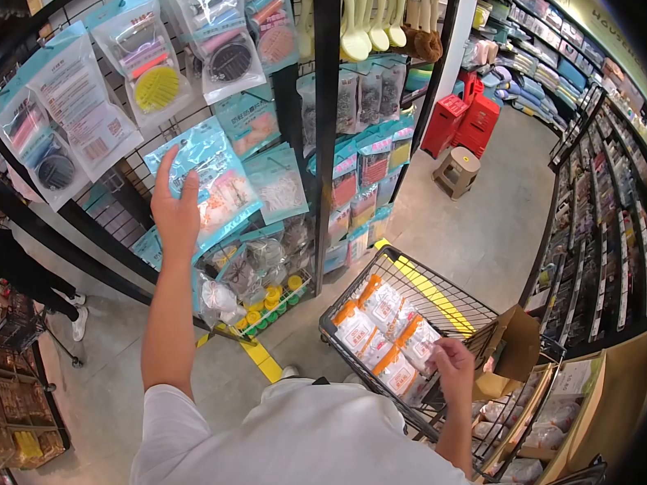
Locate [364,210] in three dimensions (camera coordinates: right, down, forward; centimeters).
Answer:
(16.5, -12.9, 99.8)

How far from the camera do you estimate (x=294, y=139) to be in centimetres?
57.9

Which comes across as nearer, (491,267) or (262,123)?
(262,123)

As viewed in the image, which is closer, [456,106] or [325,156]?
[325,156]

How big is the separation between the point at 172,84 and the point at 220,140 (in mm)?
118

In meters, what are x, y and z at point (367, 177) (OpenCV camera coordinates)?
(0.152, -0.218, 0.821)

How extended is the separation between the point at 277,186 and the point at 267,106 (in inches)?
8.06

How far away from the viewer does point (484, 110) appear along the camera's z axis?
5.281ft

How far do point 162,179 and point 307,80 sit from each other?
367mm

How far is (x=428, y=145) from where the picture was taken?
76.93 inches

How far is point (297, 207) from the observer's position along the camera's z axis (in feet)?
2.107

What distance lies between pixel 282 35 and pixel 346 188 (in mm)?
515

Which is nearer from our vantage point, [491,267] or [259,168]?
[259,168]

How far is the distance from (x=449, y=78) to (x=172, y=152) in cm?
207.2

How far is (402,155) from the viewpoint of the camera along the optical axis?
85.7 centimetres

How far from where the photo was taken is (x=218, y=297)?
2.092 feet

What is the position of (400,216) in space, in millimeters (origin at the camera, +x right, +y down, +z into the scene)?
(540, -180, 1704)

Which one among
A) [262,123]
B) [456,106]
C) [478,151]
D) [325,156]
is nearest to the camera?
[262,123]

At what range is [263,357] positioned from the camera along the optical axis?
1231 mm

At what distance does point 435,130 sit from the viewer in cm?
179.4

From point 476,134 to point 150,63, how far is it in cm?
240.3

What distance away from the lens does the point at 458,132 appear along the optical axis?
6.451 feet

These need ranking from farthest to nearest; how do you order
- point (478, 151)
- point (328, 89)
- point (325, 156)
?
point (478, 151) → point (325, 156) → point (328, 89)
